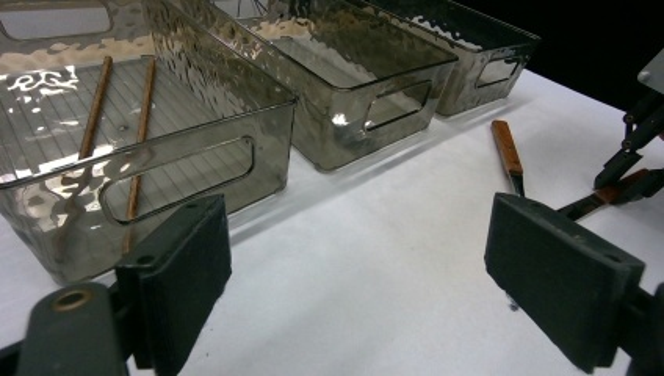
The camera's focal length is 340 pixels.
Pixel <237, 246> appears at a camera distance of 0.22 m.
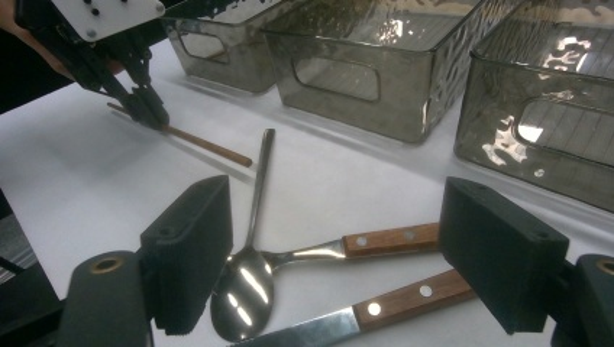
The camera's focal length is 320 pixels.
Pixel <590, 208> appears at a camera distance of 0.18 m.
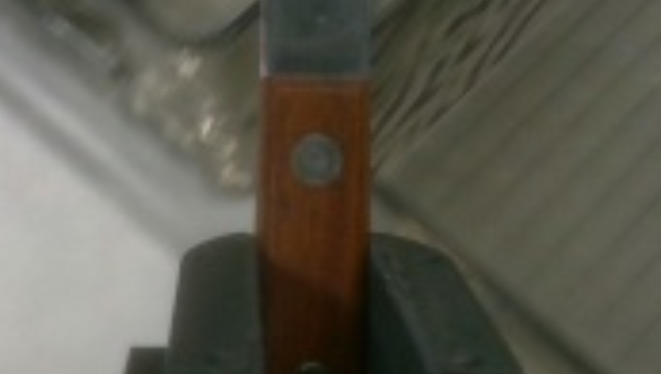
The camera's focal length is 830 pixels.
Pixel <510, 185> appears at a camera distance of 0.24 m.
